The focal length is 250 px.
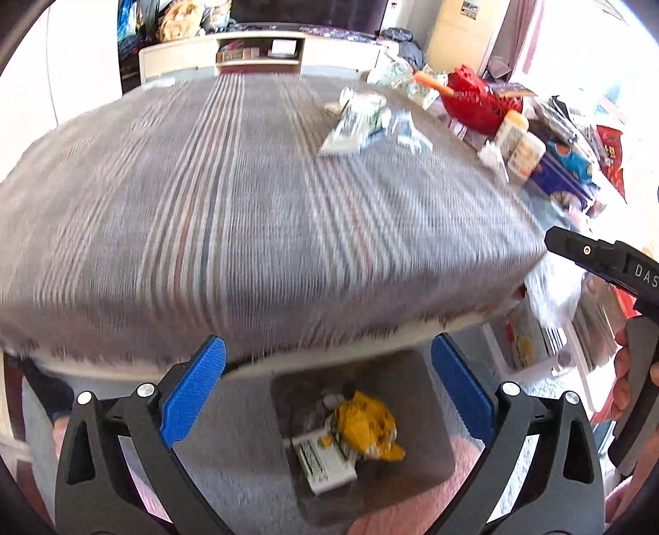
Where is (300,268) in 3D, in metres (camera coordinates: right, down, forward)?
(-0.018, 0.002, 0.153)

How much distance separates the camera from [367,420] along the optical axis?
323 mm

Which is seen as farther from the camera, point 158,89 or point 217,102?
point 158,89

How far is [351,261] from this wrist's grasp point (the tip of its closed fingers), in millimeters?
51

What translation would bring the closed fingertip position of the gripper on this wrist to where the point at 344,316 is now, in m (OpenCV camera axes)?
(0.012, 0.007, 0.074)

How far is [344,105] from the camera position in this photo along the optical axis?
0.945 feet

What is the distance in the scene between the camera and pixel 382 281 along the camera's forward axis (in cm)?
17.0

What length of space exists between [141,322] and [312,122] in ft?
0.938

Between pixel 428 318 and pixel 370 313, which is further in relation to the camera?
pixel 428 318

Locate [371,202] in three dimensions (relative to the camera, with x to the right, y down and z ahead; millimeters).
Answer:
(34, -52, 202)

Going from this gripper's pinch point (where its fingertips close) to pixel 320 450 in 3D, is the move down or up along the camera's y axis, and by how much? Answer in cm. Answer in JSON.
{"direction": "down", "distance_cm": 23.7}

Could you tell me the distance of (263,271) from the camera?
0.147 metres

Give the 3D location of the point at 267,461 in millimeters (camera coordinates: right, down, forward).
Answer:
(-116, 362, 352)

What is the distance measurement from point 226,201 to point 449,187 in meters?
0.223

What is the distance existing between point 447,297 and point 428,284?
66 mm

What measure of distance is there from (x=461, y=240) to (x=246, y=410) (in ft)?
1.478

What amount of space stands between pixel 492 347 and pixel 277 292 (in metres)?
0.668

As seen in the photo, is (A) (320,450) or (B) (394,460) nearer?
(A) (320,450)

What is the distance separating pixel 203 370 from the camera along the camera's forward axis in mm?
84

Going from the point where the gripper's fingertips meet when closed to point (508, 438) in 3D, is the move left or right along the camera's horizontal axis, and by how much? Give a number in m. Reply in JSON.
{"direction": "right", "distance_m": 0.045}

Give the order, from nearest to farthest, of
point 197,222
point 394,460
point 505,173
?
point 197,222 < point 505,173 < point 394,460

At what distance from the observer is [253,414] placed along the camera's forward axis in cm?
40.2

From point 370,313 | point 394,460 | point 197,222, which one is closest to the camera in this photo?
point 197,222

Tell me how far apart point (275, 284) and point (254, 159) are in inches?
5.24

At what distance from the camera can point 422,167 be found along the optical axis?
260 mm

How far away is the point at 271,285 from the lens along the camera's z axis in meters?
0.146

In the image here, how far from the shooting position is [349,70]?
1.215m
